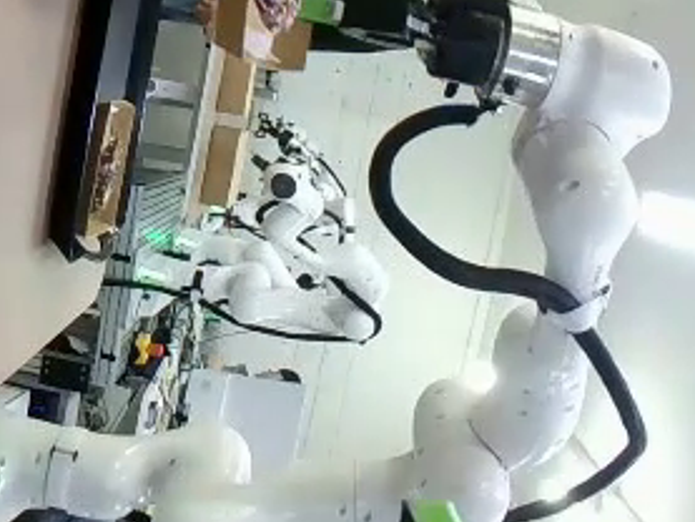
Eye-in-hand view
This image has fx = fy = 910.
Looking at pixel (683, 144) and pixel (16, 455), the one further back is pixel (683, 144).
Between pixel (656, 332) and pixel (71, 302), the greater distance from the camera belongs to pixel (656, 332).
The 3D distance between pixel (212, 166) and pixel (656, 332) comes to 4.8 feet.
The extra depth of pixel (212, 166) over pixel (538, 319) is 5.0 feet.
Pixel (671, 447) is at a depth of 8.3 feet.
